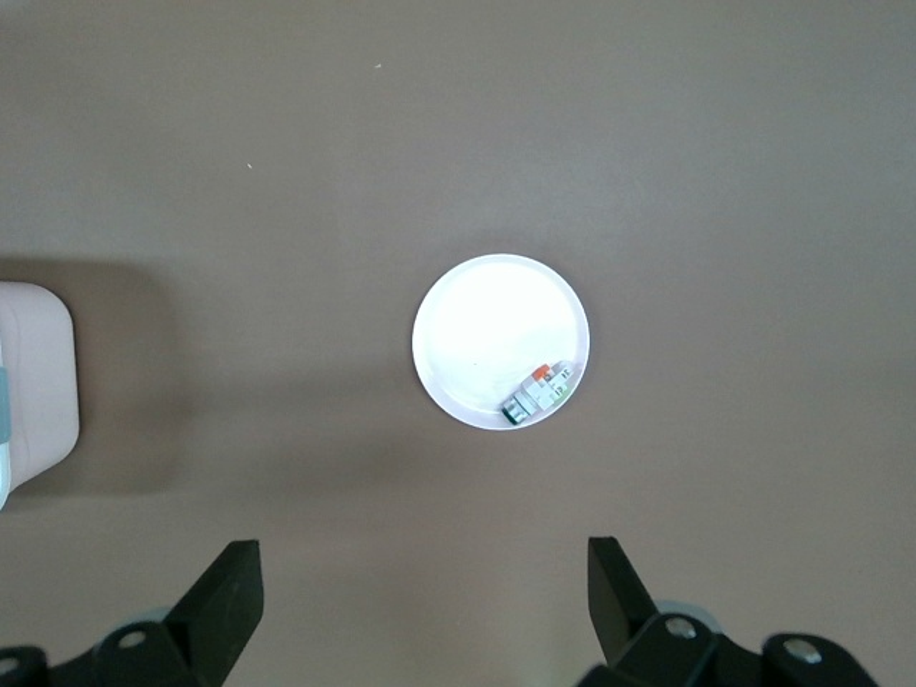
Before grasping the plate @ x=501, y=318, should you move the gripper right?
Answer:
yep
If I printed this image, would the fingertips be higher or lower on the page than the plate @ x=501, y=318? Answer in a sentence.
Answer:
The fingertips are lower in the image.
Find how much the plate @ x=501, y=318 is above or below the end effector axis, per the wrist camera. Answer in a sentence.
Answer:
Offset is 3.9 centimetres up.
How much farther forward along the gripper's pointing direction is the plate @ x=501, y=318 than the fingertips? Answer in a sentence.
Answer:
The plate @ x=501, y=318 is 43.0 centimetres ahead.
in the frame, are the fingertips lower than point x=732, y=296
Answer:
Yep.
